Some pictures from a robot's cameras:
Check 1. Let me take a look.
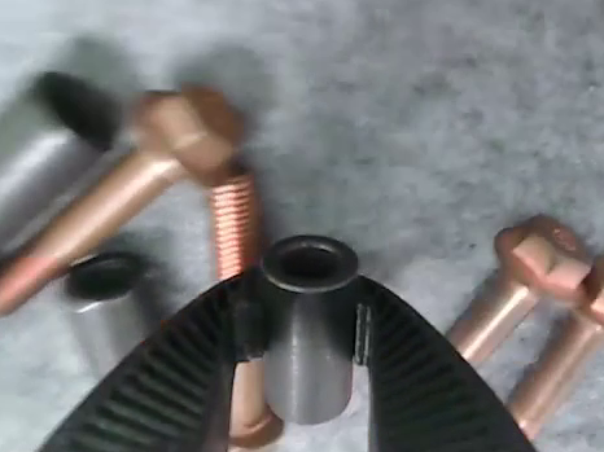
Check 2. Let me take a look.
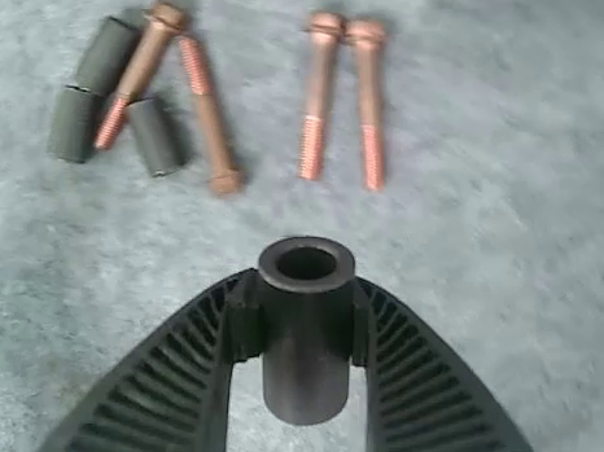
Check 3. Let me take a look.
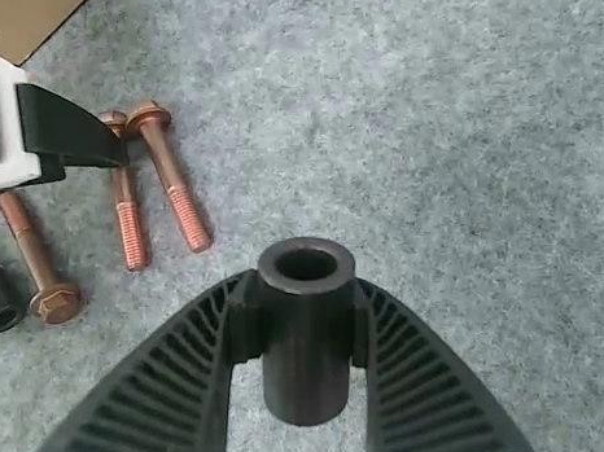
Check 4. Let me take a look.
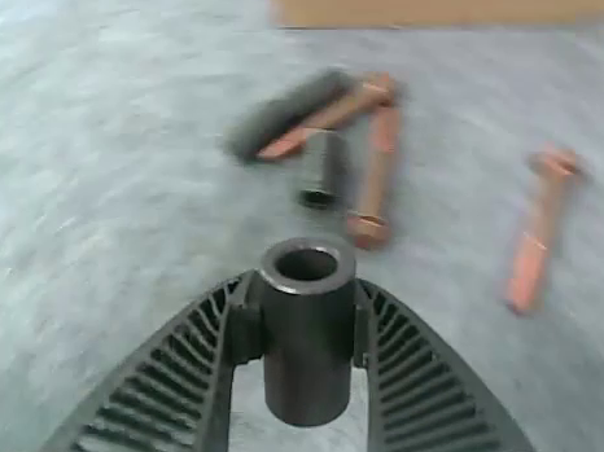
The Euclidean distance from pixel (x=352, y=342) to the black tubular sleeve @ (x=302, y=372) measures 12 mm.
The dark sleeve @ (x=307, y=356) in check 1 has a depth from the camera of 114 mm.
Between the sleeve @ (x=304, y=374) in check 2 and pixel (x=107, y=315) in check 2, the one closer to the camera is the sleeve @ (x=304, y=374) in check 2.
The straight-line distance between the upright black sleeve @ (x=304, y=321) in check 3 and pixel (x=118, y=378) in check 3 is 35 mm.
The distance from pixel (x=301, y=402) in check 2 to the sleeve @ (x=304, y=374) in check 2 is 8 mm.
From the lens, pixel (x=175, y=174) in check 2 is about 285 mm away.
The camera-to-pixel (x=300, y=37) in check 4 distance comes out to 326 mm.
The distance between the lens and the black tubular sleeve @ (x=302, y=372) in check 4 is 124 mm.
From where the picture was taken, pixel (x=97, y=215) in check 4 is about 295 mm away.
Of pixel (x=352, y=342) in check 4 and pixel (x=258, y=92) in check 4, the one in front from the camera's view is pixel (x=352, y=342) in check 4.
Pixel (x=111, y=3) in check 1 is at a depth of 102 mm.
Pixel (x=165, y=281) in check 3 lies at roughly 259 mm from the camera.
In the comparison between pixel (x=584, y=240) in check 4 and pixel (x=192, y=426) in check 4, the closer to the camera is pixel (x=192, y=426) in check 4.
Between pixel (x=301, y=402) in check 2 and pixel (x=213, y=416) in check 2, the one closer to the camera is pixel (x=213, y=416) in check 2.
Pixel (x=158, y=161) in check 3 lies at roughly 264 mm from the camera.
